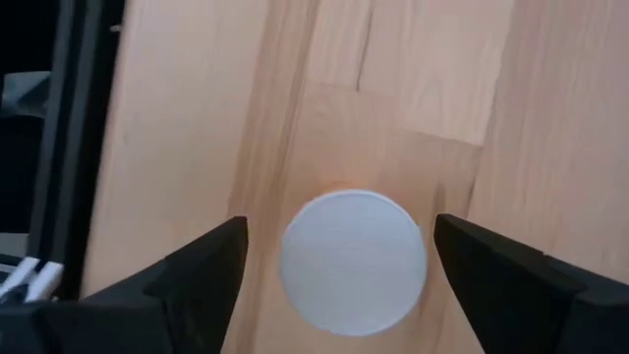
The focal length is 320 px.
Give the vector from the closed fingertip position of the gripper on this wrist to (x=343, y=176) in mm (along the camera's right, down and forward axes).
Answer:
(3, -19, 39)

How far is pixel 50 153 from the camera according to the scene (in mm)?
137

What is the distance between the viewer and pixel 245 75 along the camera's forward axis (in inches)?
5.77

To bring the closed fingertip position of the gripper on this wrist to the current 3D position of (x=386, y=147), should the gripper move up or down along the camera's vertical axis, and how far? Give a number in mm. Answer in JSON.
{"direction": "up", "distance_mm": 32}

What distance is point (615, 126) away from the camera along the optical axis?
15.2cm

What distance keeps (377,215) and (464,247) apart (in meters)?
0.028

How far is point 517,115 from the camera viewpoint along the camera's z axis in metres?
0.150

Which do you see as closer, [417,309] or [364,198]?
[364,198]

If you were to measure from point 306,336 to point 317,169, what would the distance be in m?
0.079

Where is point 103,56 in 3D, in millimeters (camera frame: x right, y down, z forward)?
(-97, -56, 146)

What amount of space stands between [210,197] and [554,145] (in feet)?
0.542

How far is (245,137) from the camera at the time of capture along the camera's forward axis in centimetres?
14.7

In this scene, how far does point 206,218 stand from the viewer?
0.483ft

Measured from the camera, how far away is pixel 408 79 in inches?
5.85

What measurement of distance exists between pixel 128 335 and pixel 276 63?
125 mm

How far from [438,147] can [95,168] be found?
16.0cm

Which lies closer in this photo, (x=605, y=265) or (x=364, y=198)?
(x=364, y=198)

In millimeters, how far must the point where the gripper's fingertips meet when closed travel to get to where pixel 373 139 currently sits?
56

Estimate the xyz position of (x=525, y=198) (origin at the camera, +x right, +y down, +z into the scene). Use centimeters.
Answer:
(10.1, 1.0, 15.1)

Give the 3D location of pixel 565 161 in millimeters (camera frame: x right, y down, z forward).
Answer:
(121, -8, 151)

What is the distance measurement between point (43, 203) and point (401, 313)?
0.153m

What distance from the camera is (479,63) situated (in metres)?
0.149

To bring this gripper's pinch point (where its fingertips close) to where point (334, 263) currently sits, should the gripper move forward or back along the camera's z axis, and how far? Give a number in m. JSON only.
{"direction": "back", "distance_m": 0.027}

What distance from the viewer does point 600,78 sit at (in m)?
0.151

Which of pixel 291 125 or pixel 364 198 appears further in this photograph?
pixel 291 125
